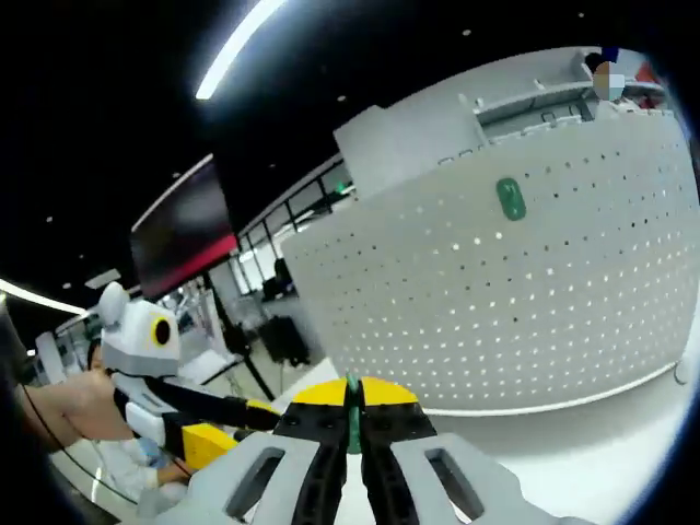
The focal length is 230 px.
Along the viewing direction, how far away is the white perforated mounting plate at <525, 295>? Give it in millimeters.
Approx. 207 mm
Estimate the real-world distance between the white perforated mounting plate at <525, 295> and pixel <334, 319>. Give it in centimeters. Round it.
Approx. 30 cm
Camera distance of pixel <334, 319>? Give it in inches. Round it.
Approx. 16 in
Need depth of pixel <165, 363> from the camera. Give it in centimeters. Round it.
Approx. 14 cm
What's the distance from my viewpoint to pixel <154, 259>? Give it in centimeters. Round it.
Approx. 64 cm
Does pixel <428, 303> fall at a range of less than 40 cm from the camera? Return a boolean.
True
